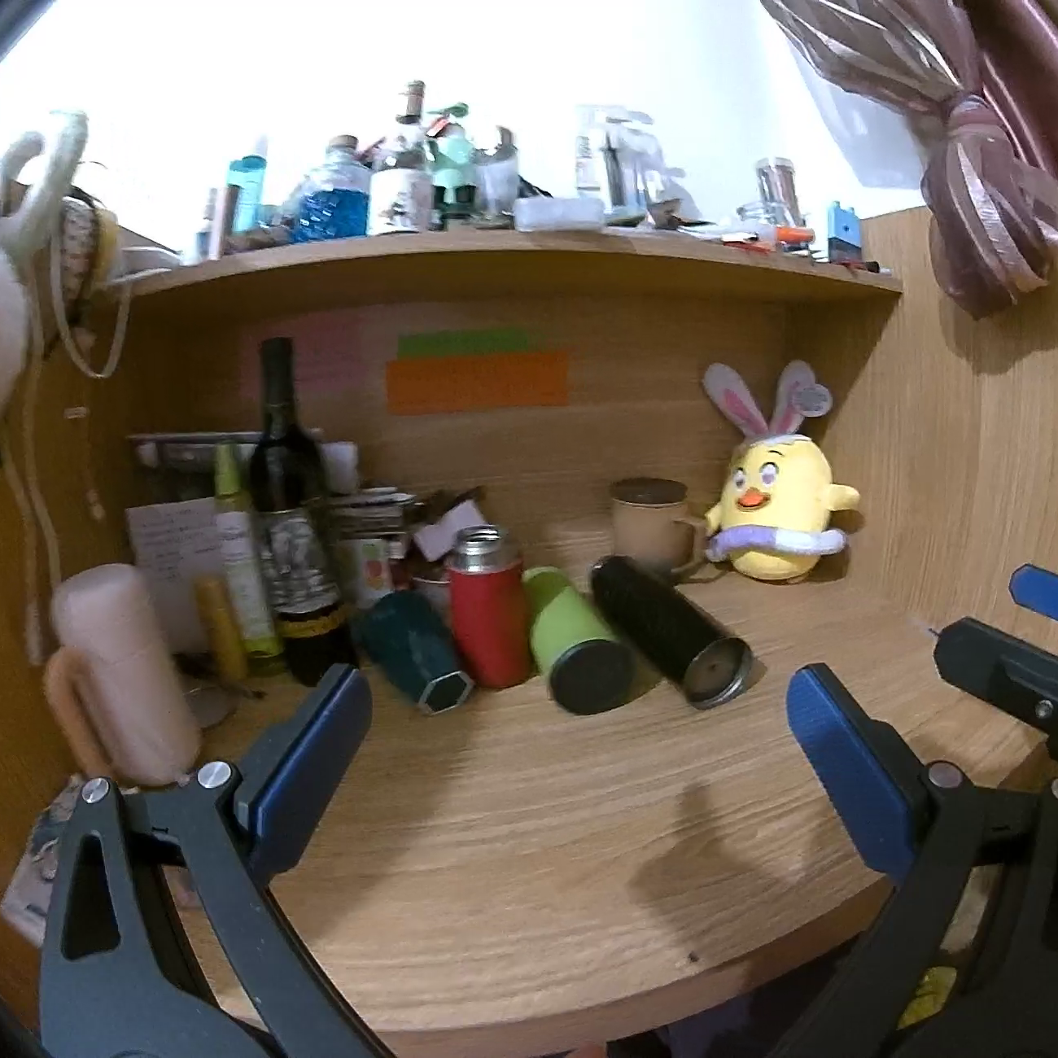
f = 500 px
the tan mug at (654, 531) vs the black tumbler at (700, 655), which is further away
Of the tan mug at (654, 531) and the black tumbler at (700, 655), the one with the larger depth is the tan mug.
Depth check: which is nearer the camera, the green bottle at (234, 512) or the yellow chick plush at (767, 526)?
From the camera's viewpoint, the closer of the green bottle at (234, 512) and the yellow chick plush at (767, 526) is the green bottle.
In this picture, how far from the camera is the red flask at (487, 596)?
In camera coordinates, the red flask at (487, 596) has a depth of 14.7 inches.
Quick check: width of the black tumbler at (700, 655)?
Edge to edge, the black tumbler at (700, 655) spans 2.3 inches.
